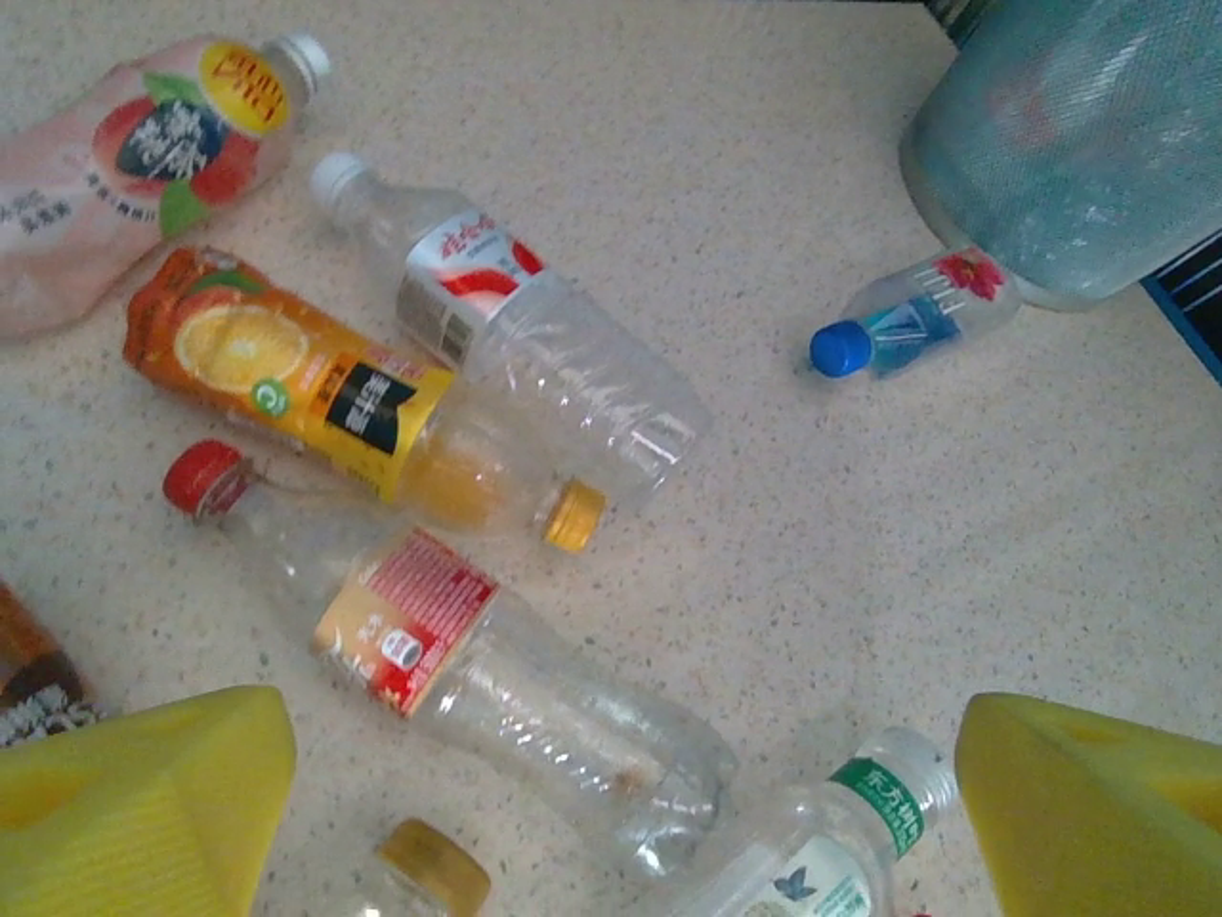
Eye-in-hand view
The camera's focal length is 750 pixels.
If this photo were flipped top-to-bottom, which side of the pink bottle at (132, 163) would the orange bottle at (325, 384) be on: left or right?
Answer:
right
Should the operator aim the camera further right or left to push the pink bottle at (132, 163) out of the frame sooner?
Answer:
right
